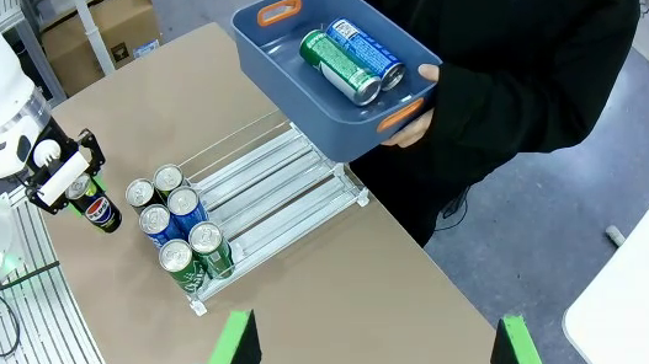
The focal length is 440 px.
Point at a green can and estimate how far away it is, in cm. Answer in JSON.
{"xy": [360, 85], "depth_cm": 60.9}
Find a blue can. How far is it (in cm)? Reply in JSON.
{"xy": [360, 46], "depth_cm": 63.4}
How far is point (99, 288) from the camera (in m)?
0.711
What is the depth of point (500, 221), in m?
1.891
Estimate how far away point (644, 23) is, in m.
2.894
